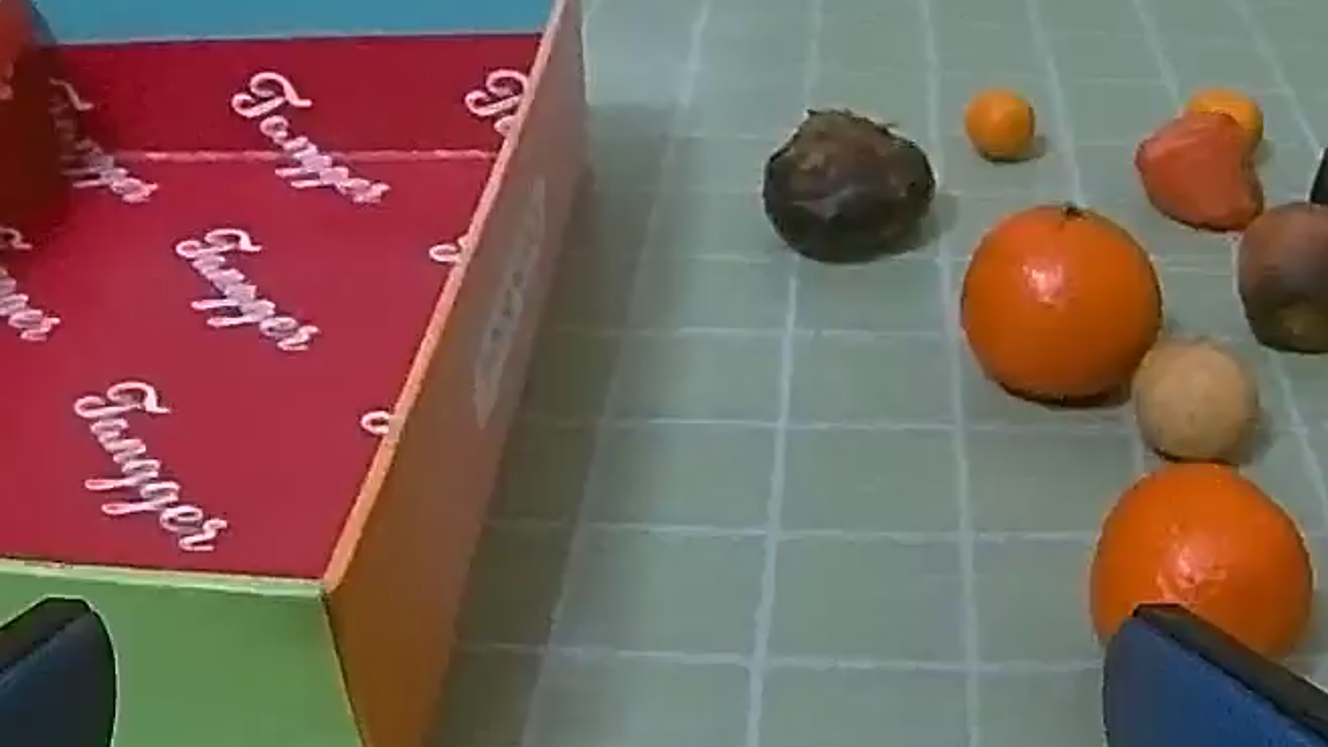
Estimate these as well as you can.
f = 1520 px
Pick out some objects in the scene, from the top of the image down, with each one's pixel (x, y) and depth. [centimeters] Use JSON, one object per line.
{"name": "orange fruit", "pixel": [999, 122], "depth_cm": 39.3}
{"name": "dark brown chestnut", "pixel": [843, 185], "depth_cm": 35.4}
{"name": "orange fruit", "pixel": [1059, 304], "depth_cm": 29.2}
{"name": "small beige ball", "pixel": [1191, 397], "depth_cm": 27.5}
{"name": "orange fruit", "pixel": [1203, 539], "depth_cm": 22.0}

